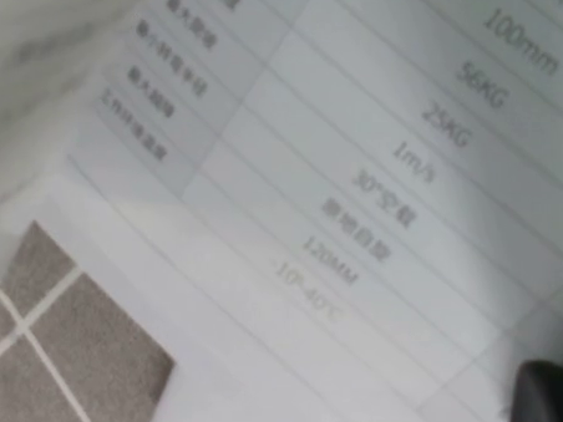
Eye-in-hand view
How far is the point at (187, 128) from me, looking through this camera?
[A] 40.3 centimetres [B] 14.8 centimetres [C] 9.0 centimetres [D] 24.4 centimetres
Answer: B
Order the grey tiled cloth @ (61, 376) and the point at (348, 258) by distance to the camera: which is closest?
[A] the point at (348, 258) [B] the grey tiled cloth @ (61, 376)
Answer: A
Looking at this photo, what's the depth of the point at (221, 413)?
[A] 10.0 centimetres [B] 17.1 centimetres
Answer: B
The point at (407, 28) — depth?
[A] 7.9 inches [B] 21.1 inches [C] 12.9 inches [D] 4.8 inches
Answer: D
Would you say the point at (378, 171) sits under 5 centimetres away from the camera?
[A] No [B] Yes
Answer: A
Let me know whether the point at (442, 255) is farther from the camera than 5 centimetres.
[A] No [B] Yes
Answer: B
